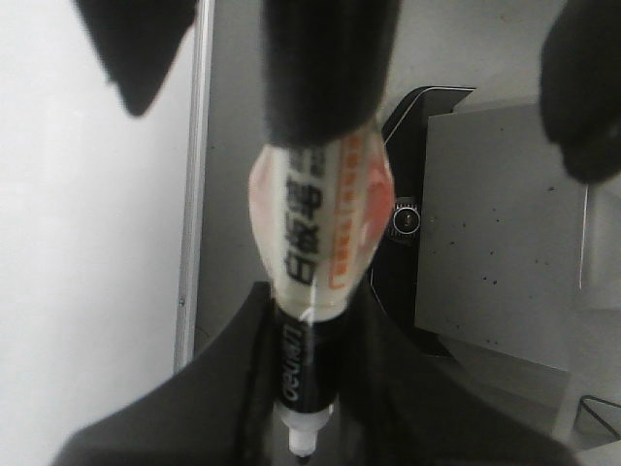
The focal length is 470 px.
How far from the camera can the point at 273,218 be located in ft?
0.28

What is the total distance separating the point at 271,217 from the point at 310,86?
2.7 cm

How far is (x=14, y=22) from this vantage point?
26.0cm

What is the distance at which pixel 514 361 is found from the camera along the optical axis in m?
0.61

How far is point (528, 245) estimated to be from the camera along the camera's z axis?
57.3cm

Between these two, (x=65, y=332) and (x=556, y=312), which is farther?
(x=556, y=312)

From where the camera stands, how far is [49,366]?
28.8 centimetres

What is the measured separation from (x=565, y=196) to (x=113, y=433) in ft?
1.82

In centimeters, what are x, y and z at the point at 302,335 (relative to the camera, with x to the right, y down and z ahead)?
(-0.2, 2.5, 9.7)

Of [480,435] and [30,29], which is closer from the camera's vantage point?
[480,435]

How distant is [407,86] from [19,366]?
96.5 cm

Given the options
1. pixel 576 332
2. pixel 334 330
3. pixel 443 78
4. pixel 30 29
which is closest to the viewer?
pixel 334 330

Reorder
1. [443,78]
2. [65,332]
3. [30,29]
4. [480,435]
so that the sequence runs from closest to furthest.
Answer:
1. [480,435]
2. [30,29]
3. [65,332]
4. [443,78]

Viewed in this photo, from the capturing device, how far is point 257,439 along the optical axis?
0.255 feet

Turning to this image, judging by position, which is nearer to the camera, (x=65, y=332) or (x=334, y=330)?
(x=334, y=330)

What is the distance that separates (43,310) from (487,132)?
586mm

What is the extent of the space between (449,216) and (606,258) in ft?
1.01

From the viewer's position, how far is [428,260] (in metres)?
0.83

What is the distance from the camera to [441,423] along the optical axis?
0.215 ft

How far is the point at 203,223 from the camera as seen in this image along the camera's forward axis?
0.42 metres

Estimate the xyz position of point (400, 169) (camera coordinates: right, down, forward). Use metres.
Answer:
(0.176, -0.083, 0.942)

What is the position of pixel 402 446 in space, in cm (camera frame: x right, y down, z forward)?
(1.2, 3.2, 6.5)

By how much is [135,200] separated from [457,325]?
54.3cm
